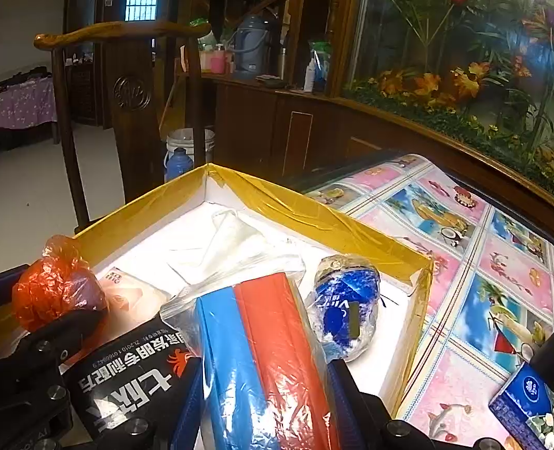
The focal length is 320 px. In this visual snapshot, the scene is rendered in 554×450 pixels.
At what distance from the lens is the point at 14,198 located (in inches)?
69.98

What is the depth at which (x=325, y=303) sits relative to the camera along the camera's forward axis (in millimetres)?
207

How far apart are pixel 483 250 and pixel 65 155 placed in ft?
2.724

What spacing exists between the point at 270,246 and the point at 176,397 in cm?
17.0

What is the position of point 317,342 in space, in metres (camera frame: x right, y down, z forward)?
(0.016, 0.044, 0.114)

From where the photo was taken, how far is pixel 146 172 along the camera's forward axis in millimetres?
787

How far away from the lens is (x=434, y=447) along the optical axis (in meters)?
0.057

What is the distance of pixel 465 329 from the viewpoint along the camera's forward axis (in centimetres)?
24.4

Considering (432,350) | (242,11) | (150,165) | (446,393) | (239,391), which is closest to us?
(239,391)

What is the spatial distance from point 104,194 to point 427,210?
1.971 meters

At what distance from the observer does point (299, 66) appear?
146.2cm

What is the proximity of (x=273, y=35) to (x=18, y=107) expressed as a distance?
2.611 m

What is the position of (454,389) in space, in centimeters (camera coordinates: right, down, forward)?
(13.6, 11.6, 18.8)

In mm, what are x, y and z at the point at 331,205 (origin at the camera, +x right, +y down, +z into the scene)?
(63, -24, 369)

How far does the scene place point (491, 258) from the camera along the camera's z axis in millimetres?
361

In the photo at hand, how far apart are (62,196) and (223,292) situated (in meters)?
2.238

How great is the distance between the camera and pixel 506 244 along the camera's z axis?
40.9cm

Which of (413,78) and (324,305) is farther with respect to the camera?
(413,78)

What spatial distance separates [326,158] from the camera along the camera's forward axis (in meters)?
1.532

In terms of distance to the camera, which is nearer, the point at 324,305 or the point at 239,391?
the point at 239,391

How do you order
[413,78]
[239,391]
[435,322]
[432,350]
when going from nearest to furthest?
[239,391] < [432,350] < [435,322] < [413,78]

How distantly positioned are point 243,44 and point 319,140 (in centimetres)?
63.1

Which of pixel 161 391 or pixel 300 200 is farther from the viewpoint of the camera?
pixel 300 200
